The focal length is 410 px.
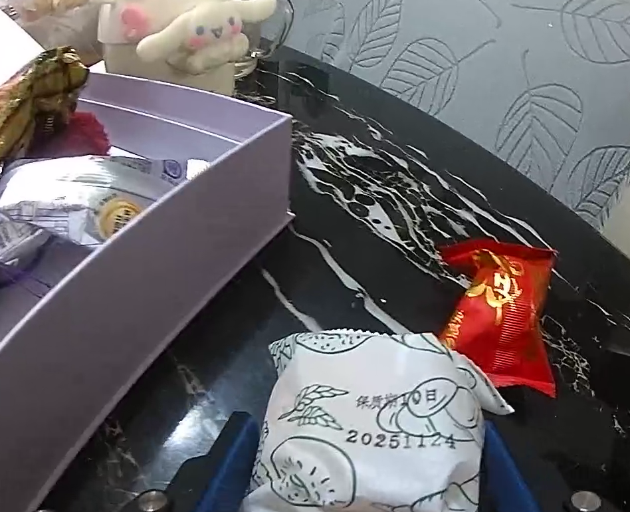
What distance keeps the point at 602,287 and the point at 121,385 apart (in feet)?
0.810

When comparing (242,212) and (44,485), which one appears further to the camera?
(242,212)

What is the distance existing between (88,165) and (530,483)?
0.188m

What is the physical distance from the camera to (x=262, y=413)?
13.5 cm

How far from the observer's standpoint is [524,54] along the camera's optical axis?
33.0cm

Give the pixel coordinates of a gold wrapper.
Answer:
(20, 102)

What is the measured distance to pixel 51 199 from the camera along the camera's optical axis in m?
0.141

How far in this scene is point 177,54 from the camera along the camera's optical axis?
0.694ft

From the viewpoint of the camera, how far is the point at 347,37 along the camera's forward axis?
461 mm

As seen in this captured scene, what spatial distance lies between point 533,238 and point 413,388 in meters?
0.166

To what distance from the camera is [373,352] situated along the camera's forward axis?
0.106 metres

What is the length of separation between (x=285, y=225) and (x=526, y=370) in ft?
0.428

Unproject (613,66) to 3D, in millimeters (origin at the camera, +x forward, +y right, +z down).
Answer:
(266, 257, -185)

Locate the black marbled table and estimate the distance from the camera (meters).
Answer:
(366, 209), 0.220 meters

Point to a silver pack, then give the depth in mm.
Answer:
[60,201], 143 mm

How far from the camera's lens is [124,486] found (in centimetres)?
11.1

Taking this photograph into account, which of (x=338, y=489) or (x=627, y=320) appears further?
(x=627, y=320)

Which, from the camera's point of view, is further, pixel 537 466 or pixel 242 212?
pixel 242 212

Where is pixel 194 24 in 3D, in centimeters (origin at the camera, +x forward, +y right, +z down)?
(20.4, -7.3, -13.6)

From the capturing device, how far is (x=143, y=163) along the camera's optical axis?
0.171 metres
